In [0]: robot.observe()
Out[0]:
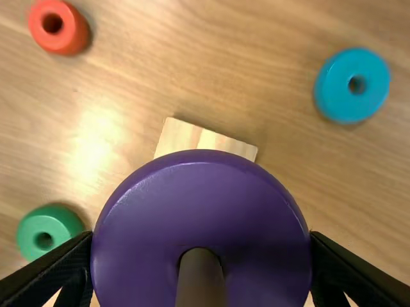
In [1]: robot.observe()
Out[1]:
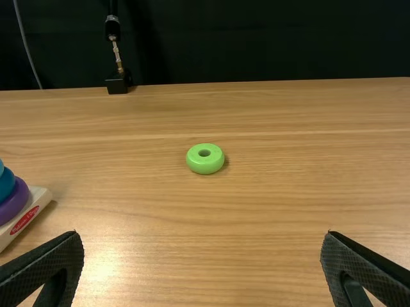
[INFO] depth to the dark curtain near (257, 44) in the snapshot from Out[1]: 660 mm
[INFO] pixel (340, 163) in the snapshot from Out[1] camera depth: 344 mm
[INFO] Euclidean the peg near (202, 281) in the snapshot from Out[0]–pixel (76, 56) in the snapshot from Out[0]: 225 mm
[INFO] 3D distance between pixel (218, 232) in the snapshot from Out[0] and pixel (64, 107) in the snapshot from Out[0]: 208 mm
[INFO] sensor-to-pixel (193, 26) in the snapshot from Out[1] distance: 650 mm
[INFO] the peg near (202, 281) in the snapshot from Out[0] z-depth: 62 mm
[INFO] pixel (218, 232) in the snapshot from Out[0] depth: 75 mm
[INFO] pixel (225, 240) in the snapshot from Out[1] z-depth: 256 mm
